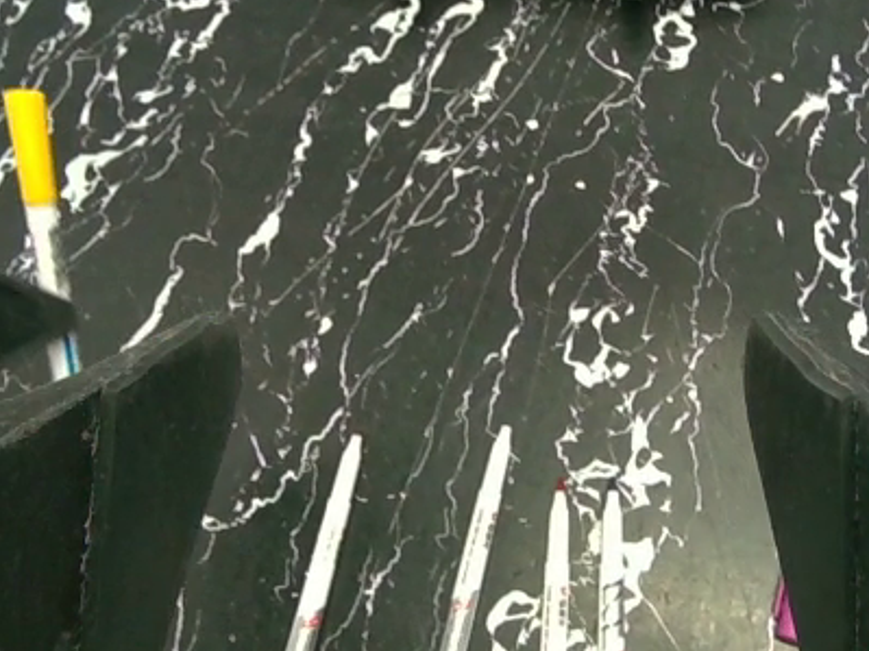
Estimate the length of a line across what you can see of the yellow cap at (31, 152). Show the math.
Actual size ~ 4.3 cm
Edge pixels: (23, 90), (39, 206)
Size in the image = sqrt((39 - 23)**2 + (206 - 90)**2) = 117 px
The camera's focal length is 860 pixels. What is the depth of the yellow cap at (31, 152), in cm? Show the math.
Distance = focal length * actual size / size in the image = 860 * 4.3 / 117 = 31.6 cm
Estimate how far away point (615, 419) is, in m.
0.38
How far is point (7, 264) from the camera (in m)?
0.46
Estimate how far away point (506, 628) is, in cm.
34.1
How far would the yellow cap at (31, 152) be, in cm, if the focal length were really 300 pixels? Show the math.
Distance = focal length * actual size / size in the image = 300 * 4.3 / 117 = 11.0 cm
